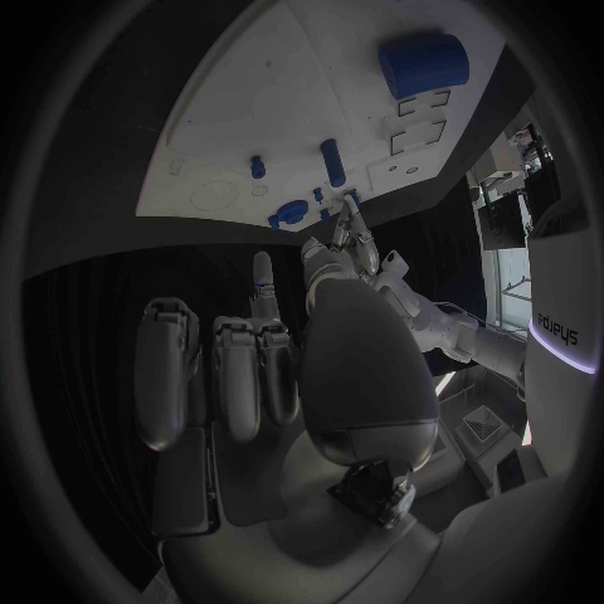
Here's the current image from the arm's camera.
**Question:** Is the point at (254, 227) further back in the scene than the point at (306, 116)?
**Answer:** yes

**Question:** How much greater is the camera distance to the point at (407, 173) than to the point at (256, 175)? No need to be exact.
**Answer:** 10 cm

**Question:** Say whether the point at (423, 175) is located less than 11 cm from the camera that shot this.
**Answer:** no

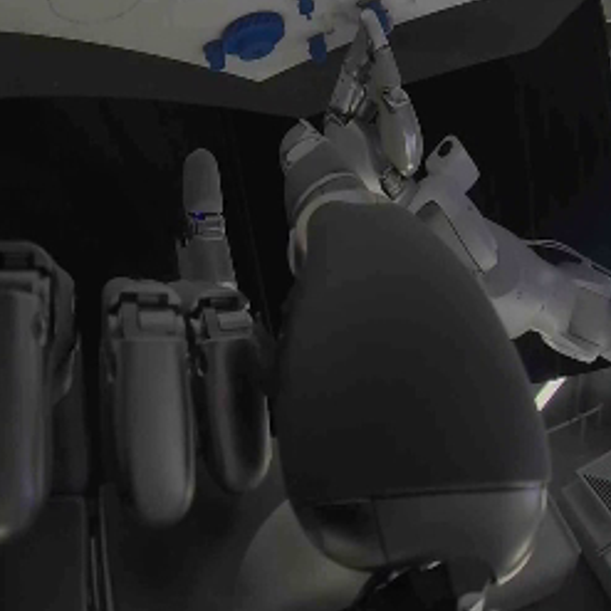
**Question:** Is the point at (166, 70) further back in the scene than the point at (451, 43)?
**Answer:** no

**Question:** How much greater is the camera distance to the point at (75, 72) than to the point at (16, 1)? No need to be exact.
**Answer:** 11 cm

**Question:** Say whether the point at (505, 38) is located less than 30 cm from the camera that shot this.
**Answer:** no

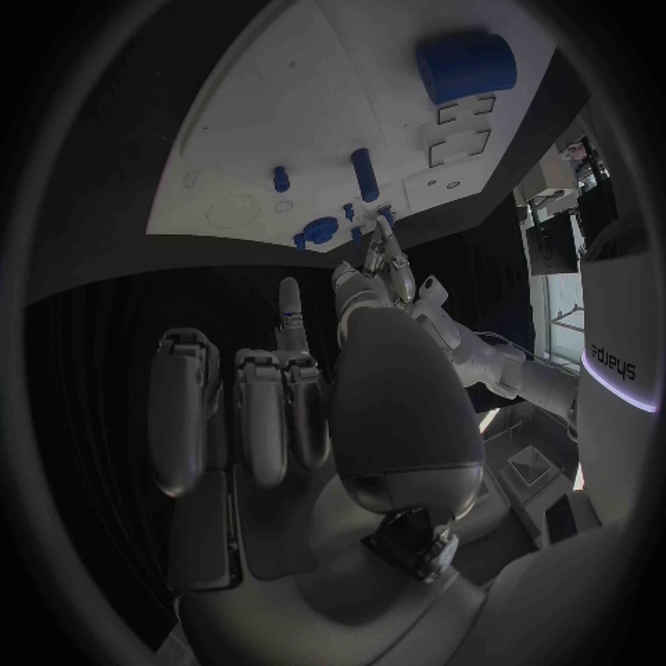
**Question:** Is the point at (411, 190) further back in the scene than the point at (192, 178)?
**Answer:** yes

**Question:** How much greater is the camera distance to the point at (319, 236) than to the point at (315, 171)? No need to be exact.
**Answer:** 15 cm

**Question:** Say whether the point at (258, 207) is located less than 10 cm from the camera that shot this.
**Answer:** no

